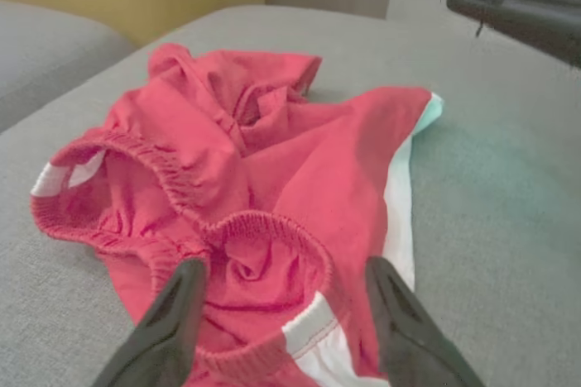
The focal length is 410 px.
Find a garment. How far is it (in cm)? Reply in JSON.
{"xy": [236, 175], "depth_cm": 21.4}
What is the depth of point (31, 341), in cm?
19.3
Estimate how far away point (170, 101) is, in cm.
23.1
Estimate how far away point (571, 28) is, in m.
0.19
